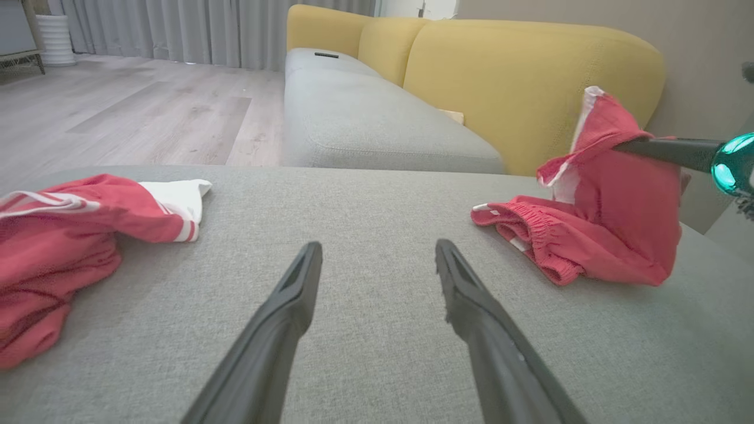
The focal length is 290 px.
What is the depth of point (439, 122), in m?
0.859
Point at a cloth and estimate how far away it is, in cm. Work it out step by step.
Position in the image: (601, 233)
Edge pixels: (546, 162), (667, 276)
Size in pixels = sqrt((667 - 546)^2 + (276 - 162)^2) = 166 px
Real size ≈ 16.2 cm
Depth = focal length * real size / size in pixels = 290 * 16.2 / 166 = 28.3 cm
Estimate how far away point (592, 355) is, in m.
0.223
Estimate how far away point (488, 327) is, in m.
0.069
